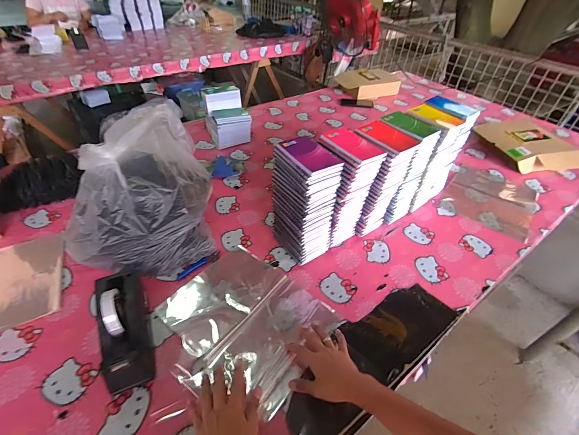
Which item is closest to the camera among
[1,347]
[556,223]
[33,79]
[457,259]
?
[1,347]

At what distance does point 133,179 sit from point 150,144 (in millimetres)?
132

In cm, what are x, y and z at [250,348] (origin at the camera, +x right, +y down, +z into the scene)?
(-7.9, 26.4, 60.9)

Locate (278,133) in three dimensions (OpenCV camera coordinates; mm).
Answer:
(-49, -375, 1329)

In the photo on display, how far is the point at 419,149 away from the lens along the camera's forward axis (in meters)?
0.723

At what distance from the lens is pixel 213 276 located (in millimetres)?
739

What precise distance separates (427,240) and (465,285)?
6.18 inches

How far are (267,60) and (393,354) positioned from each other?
2.595m

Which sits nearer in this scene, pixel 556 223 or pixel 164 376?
pixel 164 376

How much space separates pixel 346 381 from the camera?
1.655 ft

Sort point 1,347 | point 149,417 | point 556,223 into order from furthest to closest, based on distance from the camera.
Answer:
point 556,223, point 1,347, point 149,417

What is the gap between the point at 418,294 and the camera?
28.81 inches

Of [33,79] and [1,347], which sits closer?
[1,347]

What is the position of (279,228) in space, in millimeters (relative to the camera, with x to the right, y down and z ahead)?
(-27, 30, 807)

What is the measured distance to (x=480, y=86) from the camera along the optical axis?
1796mm

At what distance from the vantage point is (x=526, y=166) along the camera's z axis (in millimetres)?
1146

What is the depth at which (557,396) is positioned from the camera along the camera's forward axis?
1516 mm

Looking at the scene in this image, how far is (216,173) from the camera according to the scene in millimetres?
1033

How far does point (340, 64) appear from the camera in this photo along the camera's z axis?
97.96 inches

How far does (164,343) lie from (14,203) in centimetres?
69.1

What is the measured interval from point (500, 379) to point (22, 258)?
2.081 m

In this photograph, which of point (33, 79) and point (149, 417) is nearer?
point (149, 417)

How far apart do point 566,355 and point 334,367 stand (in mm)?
1845
